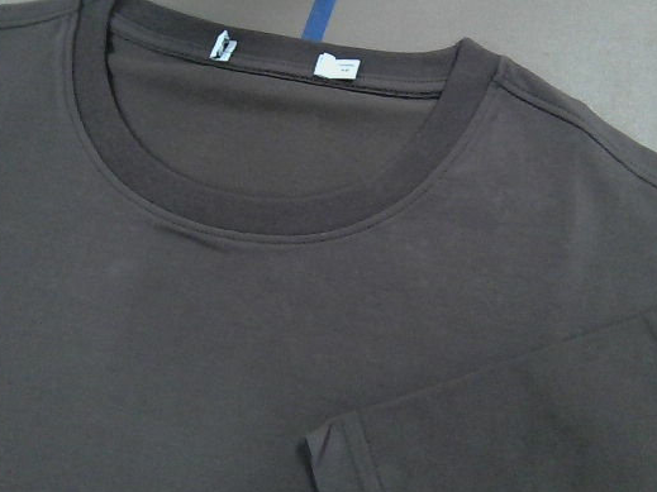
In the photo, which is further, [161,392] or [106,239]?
[106,239]

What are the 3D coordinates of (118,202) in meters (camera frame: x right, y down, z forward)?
(-0.091, -0.019, 0.253)

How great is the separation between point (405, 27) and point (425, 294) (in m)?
0.127

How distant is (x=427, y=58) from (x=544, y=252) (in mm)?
102

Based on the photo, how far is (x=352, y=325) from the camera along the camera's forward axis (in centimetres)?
23.1

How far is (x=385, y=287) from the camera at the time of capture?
0.234m

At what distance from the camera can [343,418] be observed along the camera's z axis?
220mm

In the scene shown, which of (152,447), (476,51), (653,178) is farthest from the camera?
(476,51)

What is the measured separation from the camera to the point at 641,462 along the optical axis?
0.210 metres

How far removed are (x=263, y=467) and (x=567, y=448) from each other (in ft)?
0.361

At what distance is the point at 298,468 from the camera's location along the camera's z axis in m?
0.216

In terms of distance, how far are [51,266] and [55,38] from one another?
11.6cm

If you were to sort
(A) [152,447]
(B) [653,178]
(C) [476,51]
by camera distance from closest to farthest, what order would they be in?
(A) [152,447] → (B) [653,178] → (C) [476,51]

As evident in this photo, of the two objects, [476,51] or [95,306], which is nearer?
[95,306]

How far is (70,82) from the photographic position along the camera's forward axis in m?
0.273

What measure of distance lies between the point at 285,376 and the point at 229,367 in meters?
0.022

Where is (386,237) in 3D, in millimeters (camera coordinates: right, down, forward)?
(24, -4, 241)

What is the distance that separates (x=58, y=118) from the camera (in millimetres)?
267

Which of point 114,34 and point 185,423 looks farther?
point 114,34

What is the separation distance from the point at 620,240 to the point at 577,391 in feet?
0.208

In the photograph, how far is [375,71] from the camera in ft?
0.869

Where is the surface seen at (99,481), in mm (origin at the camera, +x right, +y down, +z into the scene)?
(-85, 87, 218)

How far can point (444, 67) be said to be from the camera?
0.263m
